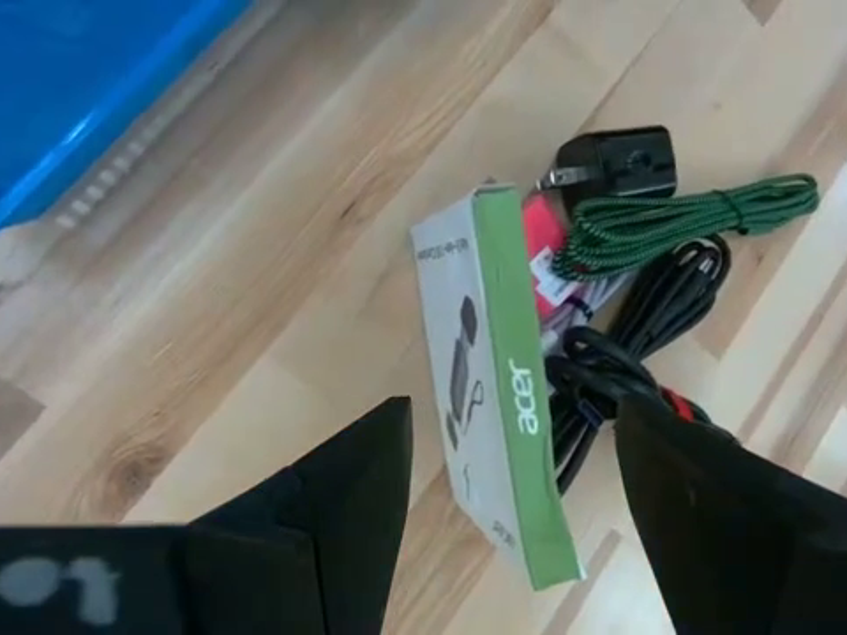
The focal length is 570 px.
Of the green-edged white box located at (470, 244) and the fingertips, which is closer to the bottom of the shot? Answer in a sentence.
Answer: The fingertips are closer to the bottom edge than the green-edged white box located at (470, 244).
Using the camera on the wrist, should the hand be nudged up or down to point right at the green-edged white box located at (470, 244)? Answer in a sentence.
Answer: In the camera picture, the vertical way to aim at the green-edged white box located at (470, 244) is up.
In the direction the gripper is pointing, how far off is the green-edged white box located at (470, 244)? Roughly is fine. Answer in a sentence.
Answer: The approach-axis offset between the TCP and the green-edged white box located at (470, 244) is 6 centimeters.
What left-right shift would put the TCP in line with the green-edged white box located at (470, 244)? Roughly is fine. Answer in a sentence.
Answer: In the left-right direction, the green-edged white box located at (470, 244) is displaced from the claw by 1 centimeter to the left.
